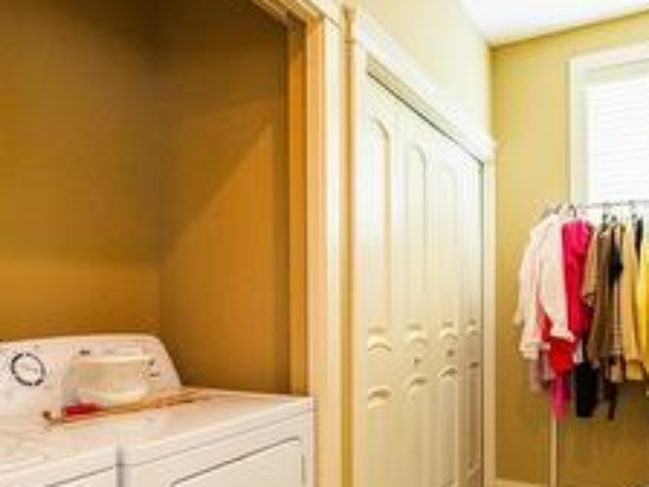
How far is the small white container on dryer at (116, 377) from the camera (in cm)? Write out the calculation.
Endpoints: (70, 380), (152, 380)
Real size ≈ 19.7 cm
Apparent size = 152 − 70 = 82 px
Focal length ≈ 610 px
Distance from the camera = focal length × real size / apparent size = 610 × 19.7 / 82 = 146.5 cm
